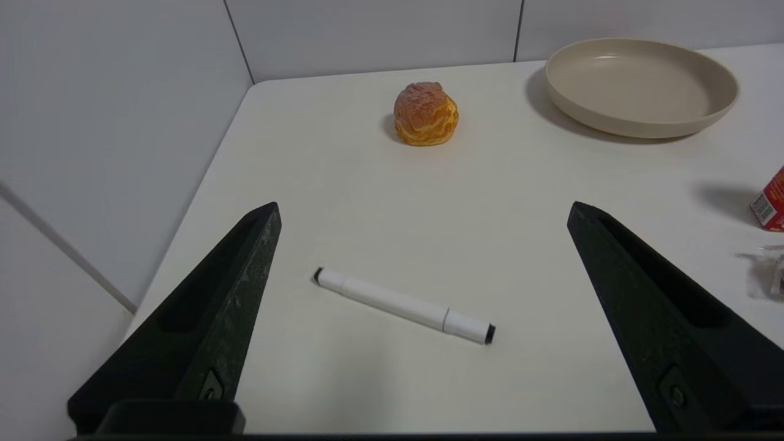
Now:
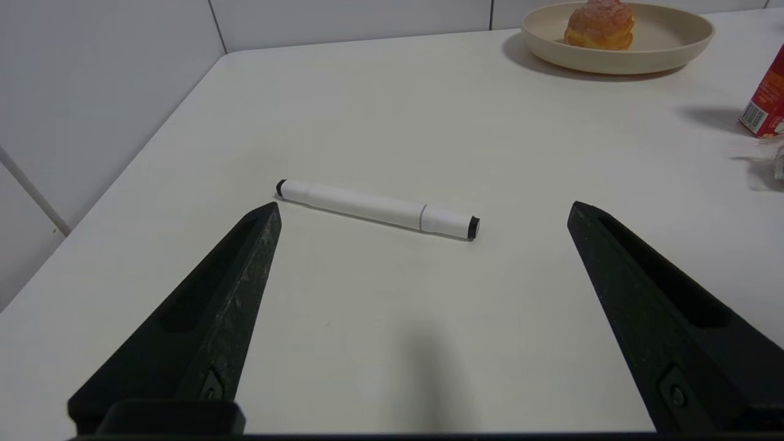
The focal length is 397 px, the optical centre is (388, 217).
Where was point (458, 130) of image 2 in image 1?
[478, 203]
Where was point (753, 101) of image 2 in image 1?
[765, 194]
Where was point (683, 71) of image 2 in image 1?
[701, 135]
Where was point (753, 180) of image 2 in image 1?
[752, 284]
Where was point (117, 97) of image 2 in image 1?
[158, 168]
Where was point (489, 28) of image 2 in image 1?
[513, 59]
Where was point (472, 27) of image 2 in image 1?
[497, 58]
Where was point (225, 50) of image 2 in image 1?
[252, 79]
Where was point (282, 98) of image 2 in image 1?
[308, 151]
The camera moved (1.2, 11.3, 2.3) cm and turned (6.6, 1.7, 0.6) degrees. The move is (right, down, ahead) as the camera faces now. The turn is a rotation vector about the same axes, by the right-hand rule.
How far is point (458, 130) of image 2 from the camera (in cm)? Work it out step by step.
Match in image 1: (478, 203)
Lens distortion: small
Corrected for the turn = (478, 203) rotated by (-6.6, -1.7, -0.6) degrees = (466, 248)
Disparity in y = 248 - 130 = 118 px
Pixels from centre = 248 - 217 = 31 px
Depth = (focal length · move down - pixels from centre · move ahead) / disparity = (397 · 11.3 - 31 · 2.3) / 118 = (4486.1 - 71.3) / 118 = 4414.8 / 118 = 37.4 cm
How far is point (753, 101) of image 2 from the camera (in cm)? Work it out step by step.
Match in image 1: (765, 194)
Lens distortion: small
Corrected for the turn = (765, 194) rotated by (-6.6, -1.7, -0.6) degrees = (743, 236)
Disparity in y = 236 - 101 = 135 px
Pixels from centre = 236 - 217 = 19 px
Depth = (focal length · move down - pixels from centre · move ahead) / disparity = (397 · 11.3 - 19 · 2.3) / 135 = (4486.1 - 43.7) / 135 = 4442.4 / 135 = 32.9 cm
